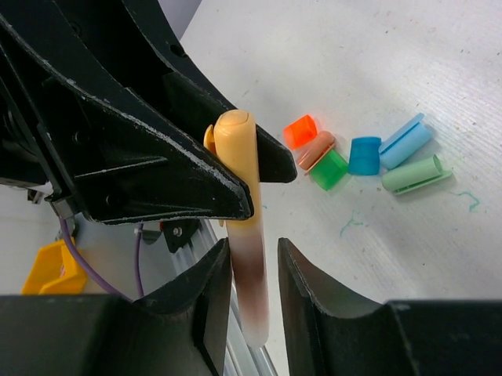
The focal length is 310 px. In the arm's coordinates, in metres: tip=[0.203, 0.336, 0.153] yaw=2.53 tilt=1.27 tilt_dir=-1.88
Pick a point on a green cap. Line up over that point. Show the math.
Green cap: at (330, 168)
Where the gripper would land: (254, 229)
Gap right in the image ≈ -0.031 m (measured parallel to the ground, though from here the point appears right of the landing spot)
Gap up in the image ≈ 0.072 m
Image right, in the arm's axes = (cos(yaw), sin(yaw)) = (cos(2.53), sin(2.53)) = (-0.819, 0.574)
Image up, in the arm's axes = (-sin(yaw), cos(yaw)) = (-0.574, -0.819)
Move = gap right · image right + gap up · image up = -0.031 · (-0.819, 0.574) + 0.072 · (-0.574, -0.819) = (-0.016, -0.077) m
Target = tip + move = (0.203, 0.336) + (-0.016, -0.077) = (0.187, 0.259) m
Distance to move = √((-0.016)² + (-0.077)²) = 0.079 m
Lined up to begin with (within 0.02 m)? 0.079 ≥ 0.02, so no
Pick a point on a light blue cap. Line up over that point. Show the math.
Light blue cap: at (413, 135)
Where the gripper would land: (254, 229)
Gap right in the image ≈ 0.044 m
Gap up in the image ≈ 0.077 m
Image right, in the arm's axes = (cos(yaw), sin(yaw)) = (cos(2.53), sin(2.53)) = (-0.819, 0.574)
Image up, in the arm's axes = (-sin(yaw), cos(yaw)) = (-0.574, -0.819)
Move = gap right · image right + gap up · image up = 0.044 · (-0.819, 0.574) + 0.077 · (-0.574, -0.819) = (-0.080, -0.038) m
Target = tip + move = (0.203, 0.336) + (-0.080, -0.038) = (0.123, 0.298) m
Distance to move = √((-0.080)² + (-0.038)²) = 0.089 m
Lined up to begin with (within 0.02 m)? 0.089 ≥ 0.02, so no
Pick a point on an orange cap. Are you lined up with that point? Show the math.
Orange cap: at (302, 131)
Where the gripper would land: (254, 229)
Gap right in the image ≈ -0.058 m (measured parallel to the ground, though from here the point appears right of the landing spot)
Gap up in the image ≈ 0.117 m
Image right, in the arm's axes = (cos(yaw), sin(yaw)) = (cos(2.53), sin(2.53)) = (-0.819, 0.574)
Image up, in the arm's axes = (-sin(yaw), cos(yaw)) = (-0.574, -0.819)
Move = gap right · image right + gap up · image up = -0.058 · (-0.819, 0.574) + 0.117 · (-0.574, -0.819) = (-0.020, -0.129) m
Target = tip + move = (0.203, 0.336) + (-0.020, -0.129) = (0.183, 0.207) m
Distance to move = √((-0.020)² + (-0.129)²) = 0.131 m
Lined up (within 0.02 m)? 0.131 ≥ 0.02, so no
